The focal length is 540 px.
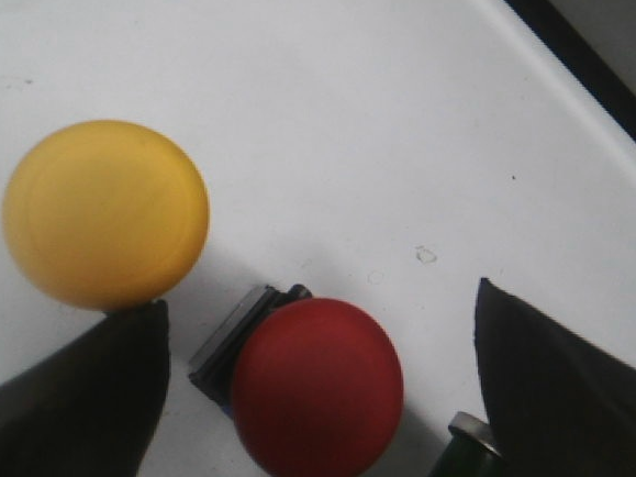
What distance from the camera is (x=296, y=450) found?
0.113 m

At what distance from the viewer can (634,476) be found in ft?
0.217

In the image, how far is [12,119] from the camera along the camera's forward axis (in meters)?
0.171

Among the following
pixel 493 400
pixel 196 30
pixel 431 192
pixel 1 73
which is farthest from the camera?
pixel 431 192

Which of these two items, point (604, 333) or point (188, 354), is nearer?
point (188, 354)

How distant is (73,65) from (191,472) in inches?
5.42

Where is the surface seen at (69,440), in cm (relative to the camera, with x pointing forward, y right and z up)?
(7.6, -3.4, -2.7)

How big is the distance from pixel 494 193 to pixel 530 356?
0.466 ft

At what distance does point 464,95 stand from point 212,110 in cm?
10.7

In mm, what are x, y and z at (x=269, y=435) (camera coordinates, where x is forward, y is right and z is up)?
(112, -10, -39)

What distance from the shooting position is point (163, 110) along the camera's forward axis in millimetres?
186

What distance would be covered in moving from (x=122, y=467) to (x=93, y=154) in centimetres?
5.8

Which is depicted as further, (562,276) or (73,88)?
(562,276)

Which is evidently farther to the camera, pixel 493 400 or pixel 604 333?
pixel 604 333

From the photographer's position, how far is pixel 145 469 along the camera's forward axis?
0.174 metres

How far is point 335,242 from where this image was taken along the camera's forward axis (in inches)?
7.93

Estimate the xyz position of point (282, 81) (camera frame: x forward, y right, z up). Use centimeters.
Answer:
(20.1, -1.3, 5.9)

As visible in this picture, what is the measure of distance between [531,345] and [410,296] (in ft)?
0.376

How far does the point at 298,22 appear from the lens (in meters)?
0.206

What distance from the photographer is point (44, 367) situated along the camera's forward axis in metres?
0.084

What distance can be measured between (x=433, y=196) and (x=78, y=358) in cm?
15.9

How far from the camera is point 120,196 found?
0.353 ft

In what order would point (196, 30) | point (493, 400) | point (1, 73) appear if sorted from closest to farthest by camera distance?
point (493, 400) < point (1, 73) < point (196, 30)
